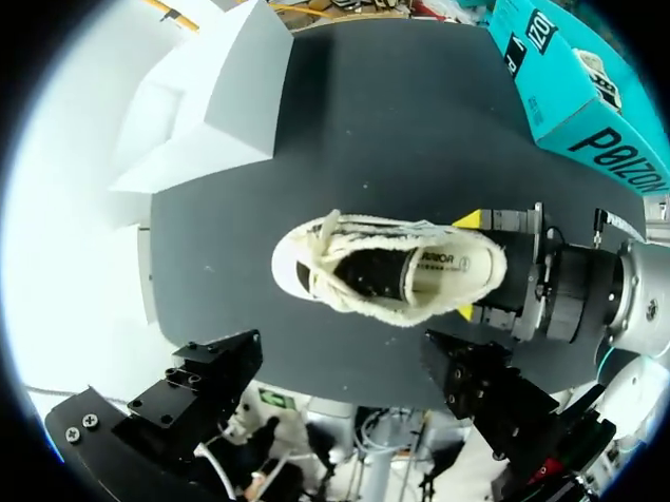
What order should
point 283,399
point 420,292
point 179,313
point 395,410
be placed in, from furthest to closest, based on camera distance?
1. point 283,399
2. point 395,410
3. point 179,313
4. point 420,292

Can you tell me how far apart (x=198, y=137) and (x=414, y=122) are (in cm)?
26.2

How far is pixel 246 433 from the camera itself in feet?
4.62

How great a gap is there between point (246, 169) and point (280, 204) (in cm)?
9.1

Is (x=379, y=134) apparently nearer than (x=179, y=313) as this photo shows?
Yes

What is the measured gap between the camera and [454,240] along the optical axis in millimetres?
183

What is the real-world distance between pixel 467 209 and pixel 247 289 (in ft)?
1.08

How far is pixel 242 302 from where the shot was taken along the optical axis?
329 mm

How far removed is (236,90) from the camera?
0.20 m

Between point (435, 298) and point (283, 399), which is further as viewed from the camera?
point (283, 399)

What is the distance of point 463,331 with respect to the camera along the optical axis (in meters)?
0.24

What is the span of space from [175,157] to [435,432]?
1.19m

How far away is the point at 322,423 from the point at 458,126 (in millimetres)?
1127

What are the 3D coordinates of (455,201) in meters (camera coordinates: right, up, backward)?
(0.143, 0.060, -0.234)

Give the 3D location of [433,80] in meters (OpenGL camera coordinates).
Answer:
(0.136, 0.248, -0.227)

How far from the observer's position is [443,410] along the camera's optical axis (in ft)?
0.81

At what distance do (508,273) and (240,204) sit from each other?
39.2cm

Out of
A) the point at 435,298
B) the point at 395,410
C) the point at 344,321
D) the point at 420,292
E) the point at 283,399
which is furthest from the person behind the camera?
the point at 283,399

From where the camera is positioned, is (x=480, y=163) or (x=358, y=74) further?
(x=358, y=74)

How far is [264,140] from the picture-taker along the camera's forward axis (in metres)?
0.27

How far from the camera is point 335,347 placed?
28.7 cm

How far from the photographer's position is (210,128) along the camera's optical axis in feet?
0.59

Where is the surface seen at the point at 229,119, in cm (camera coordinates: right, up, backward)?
(-12.1, 14.9, -20.0)
